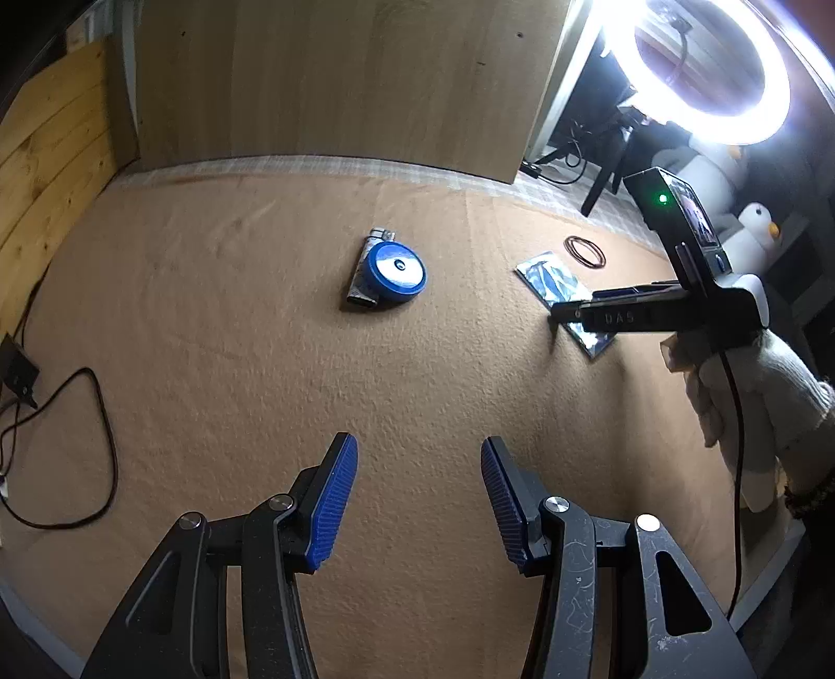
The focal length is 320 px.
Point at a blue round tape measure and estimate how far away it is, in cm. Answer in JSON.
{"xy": [395, 272], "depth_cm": 22.8}
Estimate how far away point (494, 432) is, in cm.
20.5
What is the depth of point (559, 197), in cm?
38.8
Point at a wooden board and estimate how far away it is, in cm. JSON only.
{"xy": [439, 83], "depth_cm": 26.7}
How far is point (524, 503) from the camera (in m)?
0.076
